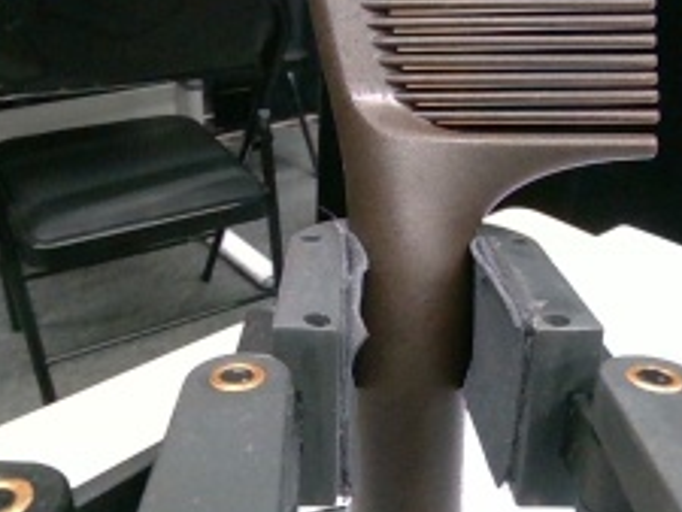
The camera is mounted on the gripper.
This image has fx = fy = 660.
Give me the depth of point (101, 143). [centimeters] Use a full sentence.
The estimated depth of point (101, 143) from the camera is 121.6 cm.
What's the length of the vector from the comb at pixel (434, 143) to point (95, 337) in centimeters? Use a full sentence.
Point (95, 337) lies at a distance from the comb at pixel (434, 143) of about 142.2 cm.
Which one is deeper in the image, point (553, 365) or point (134, 156)? Use a full sentence.
Of point (134, 156) and point (553, 365), the camera is farther from point (134, 156).
Given point (310, 340) and point (447, 404), return the one closer to the camera. Use a full sentence.
Between point (447, 404) and point (310, 340), the nearer to the camera turns out to be point (310, 340).
Answer this for the image: point (95, 337) closer to the camera than the comb at pixel (434, 143)? Answer yes or no.
no
